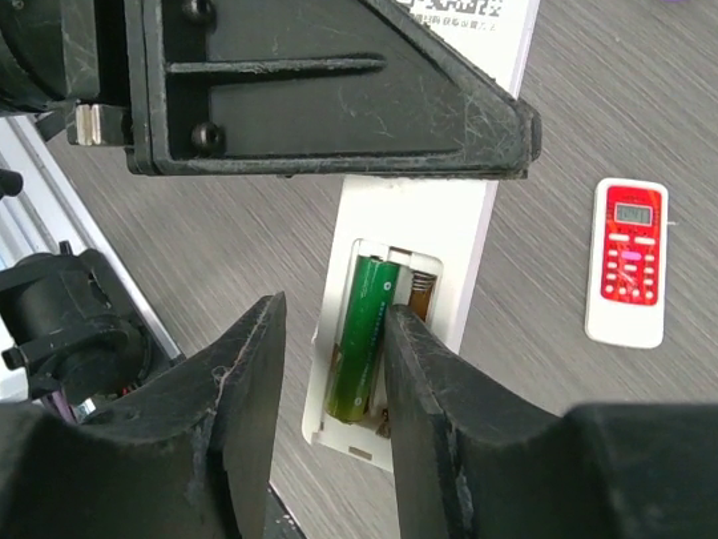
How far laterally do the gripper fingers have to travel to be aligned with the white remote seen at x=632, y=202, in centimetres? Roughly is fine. Right 23 centimetres.
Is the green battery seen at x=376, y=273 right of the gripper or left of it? Right.
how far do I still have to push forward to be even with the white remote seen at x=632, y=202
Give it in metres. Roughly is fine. 0.24 metres.
